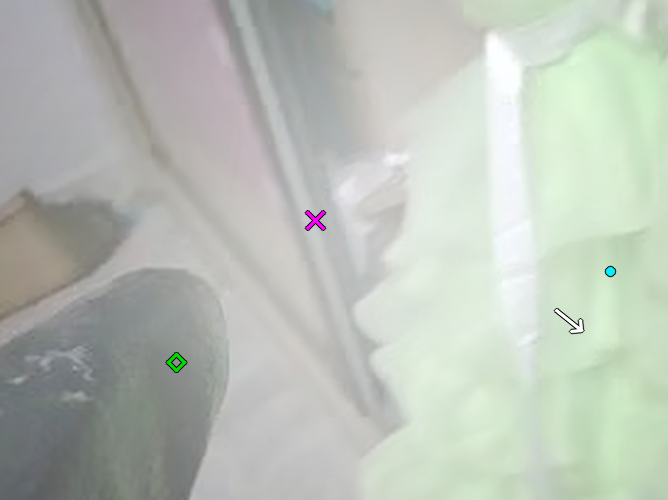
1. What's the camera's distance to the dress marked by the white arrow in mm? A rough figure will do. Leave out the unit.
669
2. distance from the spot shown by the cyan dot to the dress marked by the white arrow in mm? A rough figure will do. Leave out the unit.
49
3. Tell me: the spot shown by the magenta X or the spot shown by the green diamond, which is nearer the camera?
spot shown by the green diamond
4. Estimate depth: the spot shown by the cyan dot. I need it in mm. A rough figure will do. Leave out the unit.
646
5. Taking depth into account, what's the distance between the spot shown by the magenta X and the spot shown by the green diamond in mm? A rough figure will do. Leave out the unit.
881
